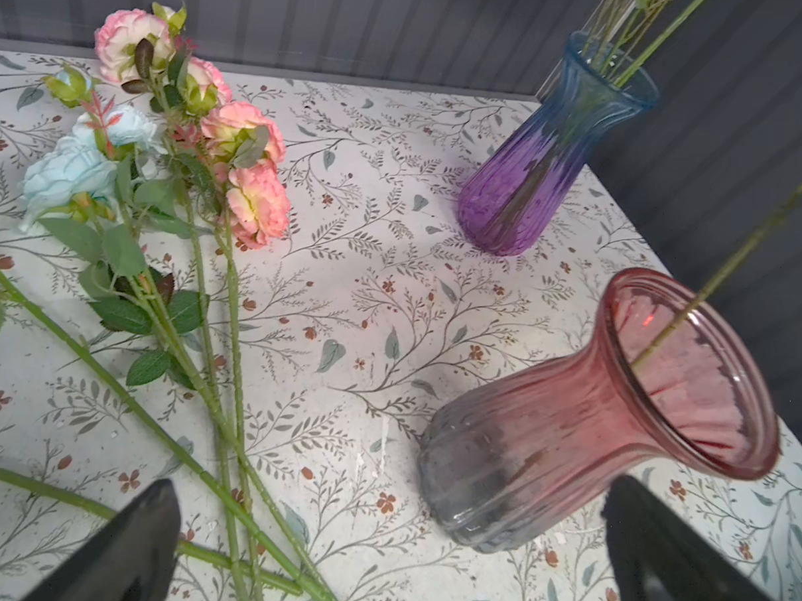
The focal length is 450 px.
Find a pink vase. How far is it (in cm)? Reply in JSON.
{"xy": [581, 434], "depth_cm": 23.1}
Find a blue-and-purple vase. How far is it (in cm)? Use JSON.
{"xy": [533, 179], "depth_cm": 46.6}
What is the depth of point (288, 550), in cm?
29.2
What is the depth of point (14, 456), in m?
0.265
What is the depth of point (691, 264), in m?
0.709
